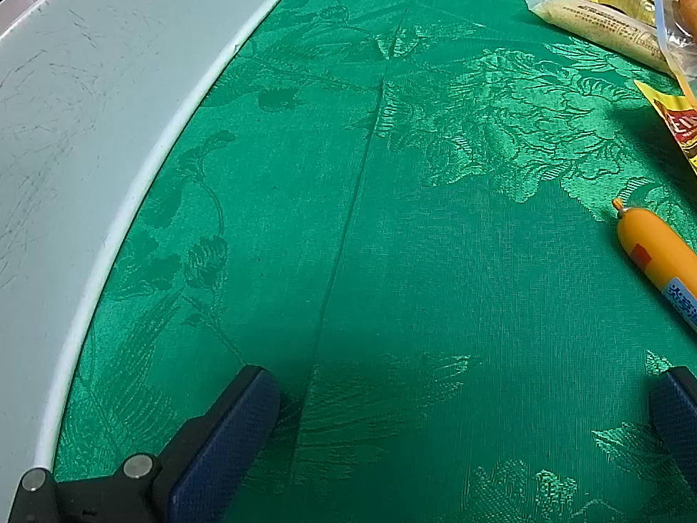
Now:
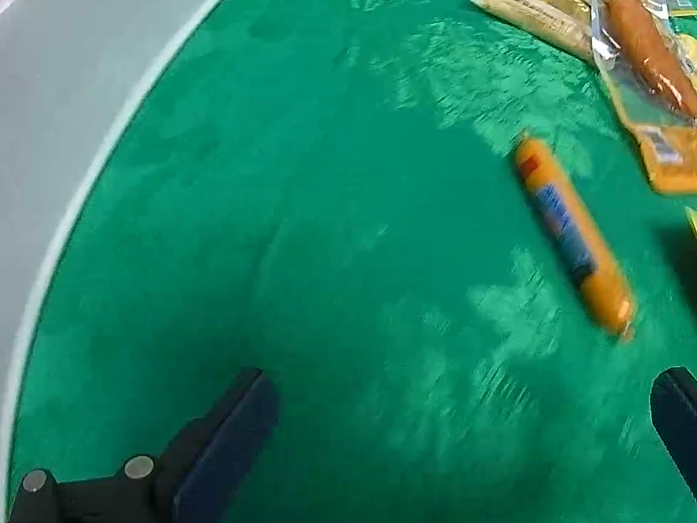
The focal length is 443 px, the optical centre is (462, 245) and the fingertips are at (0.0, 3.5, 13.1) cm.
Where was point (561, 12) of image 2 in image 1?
[628, 16]
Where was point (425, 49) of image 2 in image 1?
[480, 91]
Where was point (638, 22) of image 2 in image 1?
out of view
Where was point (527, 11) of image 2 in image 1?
[595, 17]
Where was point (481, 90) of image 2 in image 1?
[562, 135]
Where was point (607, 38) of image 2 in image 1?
[683, 38]
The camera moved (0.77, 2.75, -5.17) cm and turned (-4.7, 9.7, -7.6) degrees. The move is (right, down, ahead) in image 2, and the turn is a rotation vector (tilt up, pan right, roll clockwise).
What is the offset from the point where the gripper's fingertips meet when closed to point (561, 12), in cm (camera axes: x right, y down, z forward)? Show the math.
Match in image 1: (628, 16)
Lens distortion: too large to triangulate
Estimated depth ≈ 27.1 cm
Right of the camera ≈ 6.9 cm
Down from the camera ≈ -16.2 cm
From the fingertips = (right, down, depth) − fingertips = (6.9, -16.2, 27.1) − (0.0, 3.5, 13.1) = (6.9, -19.7, 14.0) cm
Would closing now pinch that exact spot? no
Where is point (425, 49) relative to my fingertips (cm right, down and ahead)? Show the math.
Match in image 1: (480, 91)
Lens distortion: too large to triangulate
Estimated depth ≈ 23.6 cm
Right of the camera ≈ -2.1 cm
Down from the camera ≈ -11.3 cm
From the fingertips = (right, down, depth) − fingertips = (-2.1, -11.3, 23.6) − (0.0, 3.5, 13.1) = (-2.1, -14.8, 10.5) cm
Would closing now pinch that exact spot? no
